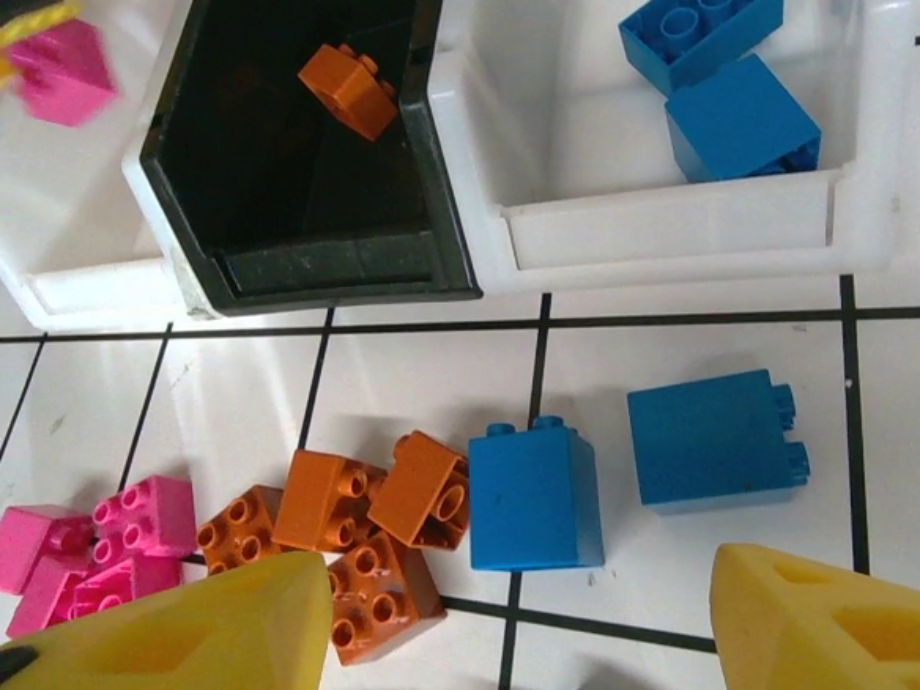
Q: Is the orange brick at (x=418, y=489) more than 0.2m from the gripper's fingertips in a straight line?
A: No
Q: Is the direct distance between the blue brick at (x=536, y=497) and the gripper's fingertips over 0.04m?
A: Yes
